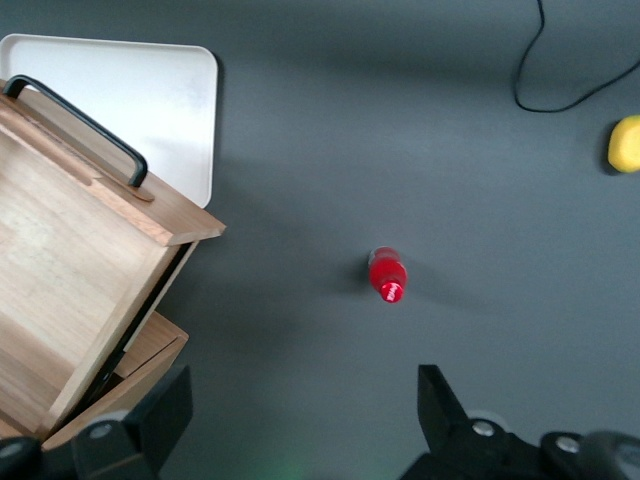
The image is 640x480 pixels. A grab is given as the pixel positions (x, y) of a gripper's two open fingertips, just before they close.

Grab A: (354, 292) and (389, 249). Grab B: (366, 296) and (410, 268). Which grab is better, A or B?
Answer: B

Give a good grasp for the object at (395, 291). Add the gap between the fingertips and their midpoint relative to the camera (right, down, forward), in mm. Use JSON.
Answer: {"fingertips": [[368, 287], [410, 275]], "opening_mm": 54, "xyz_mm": [81, 52, 486]}

